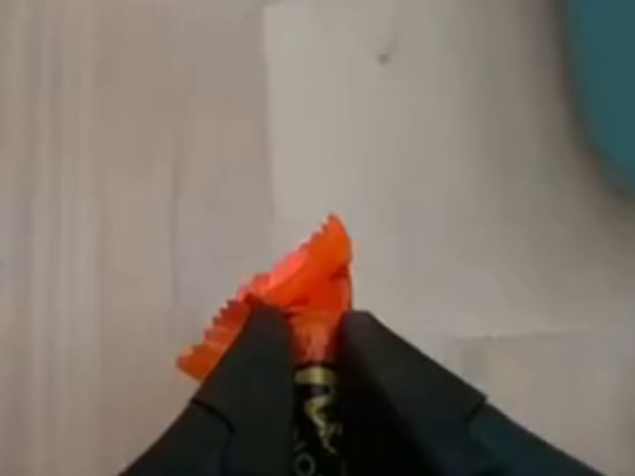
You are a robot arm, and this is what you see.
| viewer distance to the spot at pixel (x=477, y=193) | 0.211 m |
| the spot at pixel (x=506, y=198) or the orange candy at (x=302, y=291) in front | The orange candy at (x=302, y=291) |
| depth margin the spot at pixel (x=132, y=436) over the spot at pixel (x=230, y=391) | 0.091 m |
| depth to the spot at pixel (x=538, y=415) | 0.201 m |
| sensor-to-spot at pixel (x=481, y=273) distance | 0.206 m |
